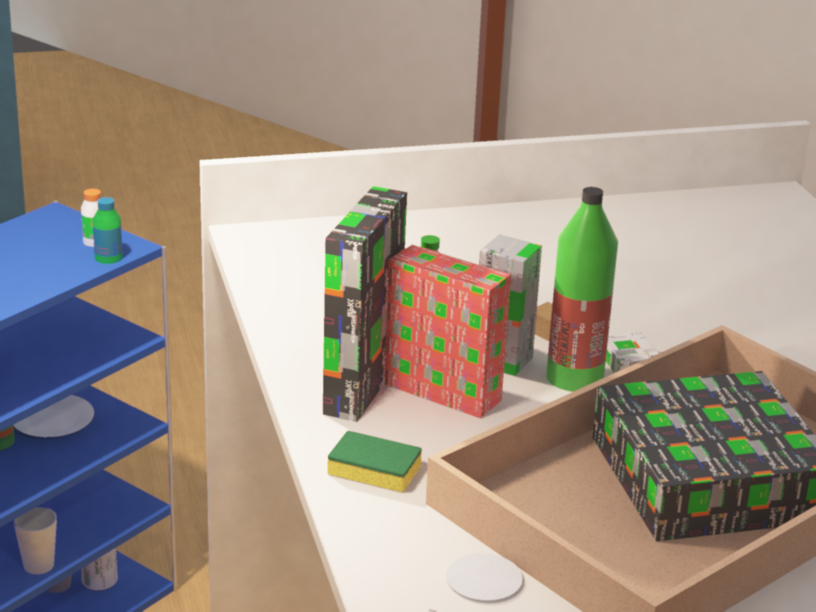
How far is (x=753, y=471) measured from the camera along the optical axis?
220.9 cm

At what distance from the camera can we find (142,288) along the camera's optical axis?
15.723 feet

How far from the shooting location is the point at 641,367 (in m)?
2.470

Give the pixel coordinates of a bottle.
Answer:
[582, 296]

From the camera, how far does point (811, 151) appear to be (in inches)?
182.85

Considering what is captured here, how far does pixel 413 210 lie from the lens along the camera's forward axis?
3093mm

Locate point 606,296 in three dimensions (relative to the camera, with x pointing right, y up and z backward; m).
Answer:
(0.290, 0.015, -2.481)

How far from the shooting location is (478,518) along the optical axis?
219.1 cm

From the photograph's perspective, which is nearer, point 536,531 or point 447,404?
point 536,531

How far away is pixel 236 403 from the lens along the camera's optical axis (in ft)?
10.474

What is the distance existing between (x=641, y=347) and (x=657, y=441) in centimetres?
36.6

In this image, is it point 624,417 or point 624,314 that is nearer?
point 624,417

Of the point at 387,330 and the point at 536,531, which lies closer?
the point at 536,531

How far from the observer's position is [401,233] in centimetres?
248.0

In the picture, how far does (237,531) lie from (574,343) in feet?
3.546

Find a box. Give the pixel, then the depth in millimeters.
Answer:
(708, 453), 2242 millimeters

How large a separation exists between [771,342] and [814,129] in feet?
6.740

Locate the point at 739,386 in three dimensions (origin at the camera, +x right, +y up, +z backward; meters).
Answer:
(0.468, -0.114, -2.399)

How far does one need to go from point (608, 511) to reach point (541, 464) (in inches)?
5.37
